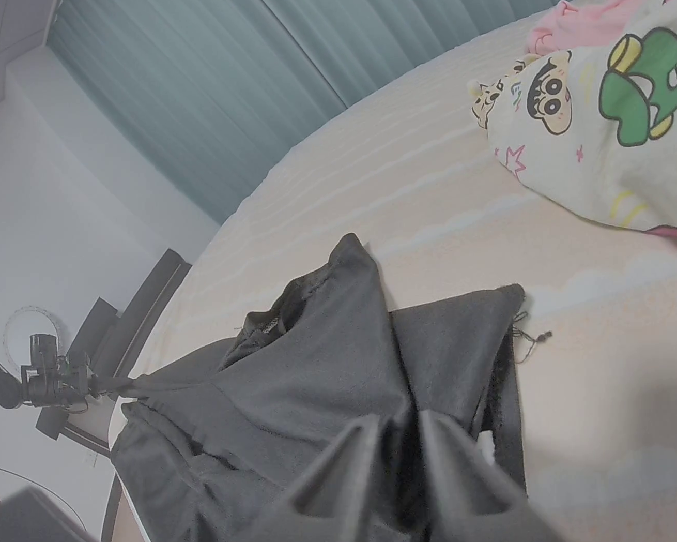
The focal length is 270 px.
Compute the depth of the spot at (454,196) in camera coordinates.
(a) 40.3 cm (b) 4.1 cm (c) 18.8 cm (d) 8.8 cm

c

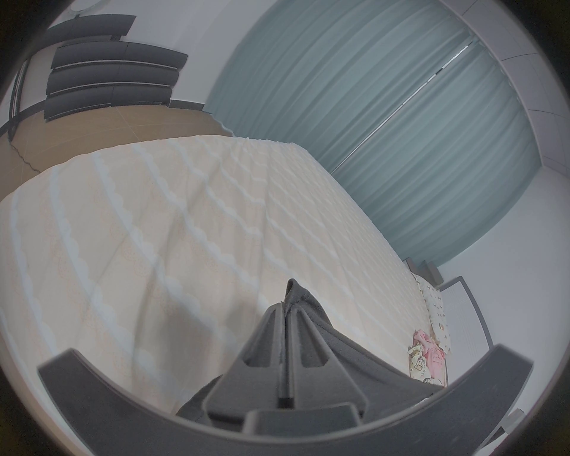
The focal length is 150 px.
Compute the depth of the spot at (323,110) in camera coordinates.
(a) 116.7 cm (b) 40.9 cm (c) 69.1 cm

a

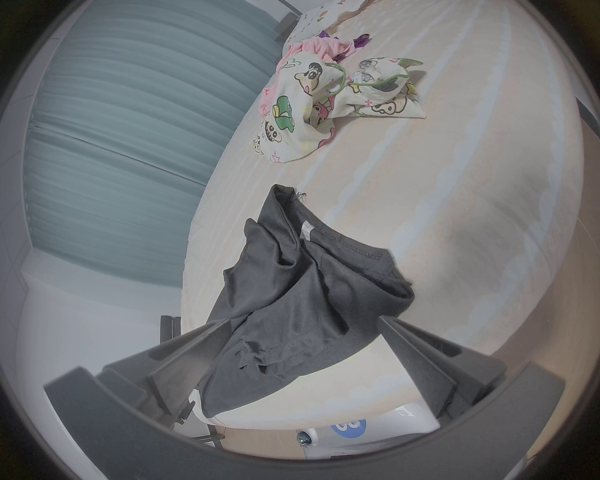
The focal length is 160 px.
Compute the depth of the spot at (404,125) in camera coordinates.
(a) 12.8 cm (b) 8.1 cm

a

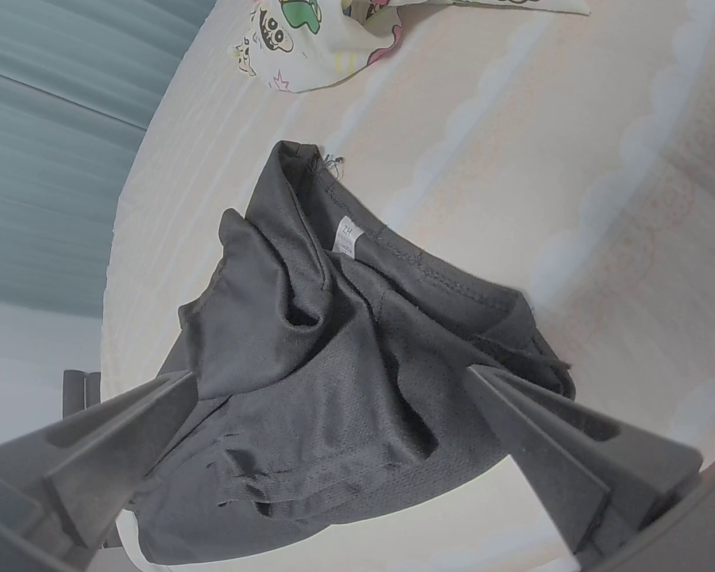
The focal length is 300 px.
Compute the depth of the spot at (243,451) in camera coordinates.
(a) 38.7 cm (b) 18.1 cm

b

